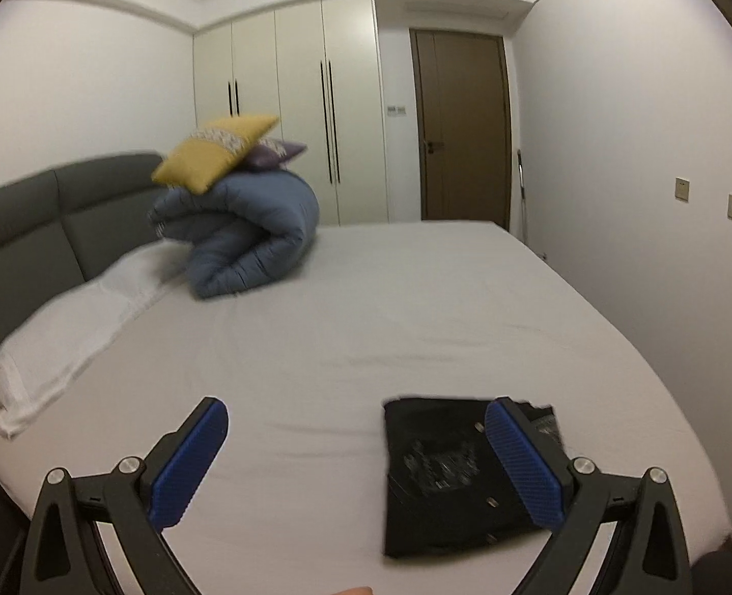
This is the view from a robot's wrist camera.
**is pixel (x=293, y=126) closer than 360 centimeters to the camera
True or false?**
true

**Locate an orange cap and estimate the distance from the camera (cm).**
The camera can't see the orange cap from here.

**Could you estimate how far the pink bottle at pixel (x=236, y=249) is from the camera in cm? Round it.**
The camera can't see the pink bottle from here.

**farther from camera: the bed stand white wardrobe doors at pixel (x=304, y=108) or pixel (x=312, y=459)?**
the bed stand white wardrobe doors at pixel (x=304, y=108)

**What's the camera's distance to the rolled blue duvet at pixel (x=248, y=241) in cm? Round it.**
108 centimeters

